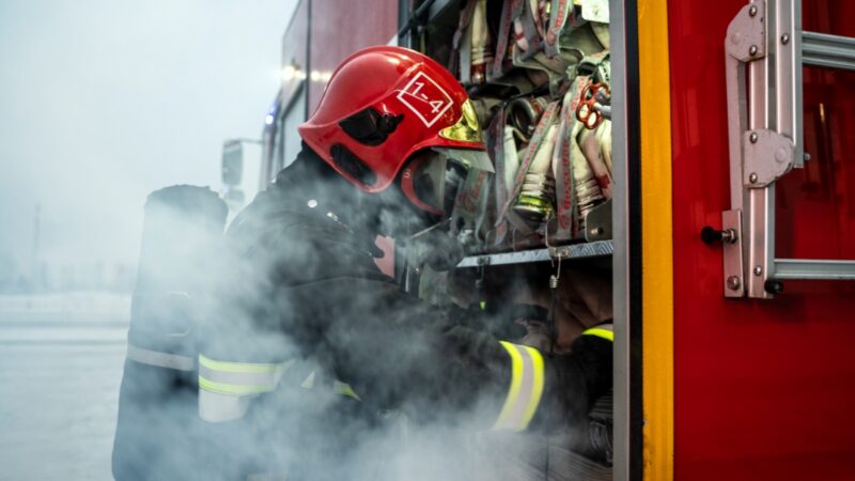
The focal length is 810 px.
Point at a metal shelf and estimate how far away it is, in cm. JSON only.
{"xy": [541, 254], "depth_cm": 154.5}
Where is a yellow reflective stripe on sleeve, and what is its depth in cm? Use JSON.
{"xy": [239, 376], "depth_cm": 125.1}
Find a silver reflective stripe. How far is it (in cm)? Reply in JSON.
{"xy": [522, 387], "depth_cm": 120.3}
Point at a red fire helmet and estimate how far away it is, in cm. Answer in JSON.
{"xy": [390, 117], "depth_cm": 145.4}
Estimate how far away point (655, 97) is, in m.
1.051
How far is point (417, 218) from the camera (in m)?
1.538
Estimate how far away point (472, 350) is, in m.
1.209
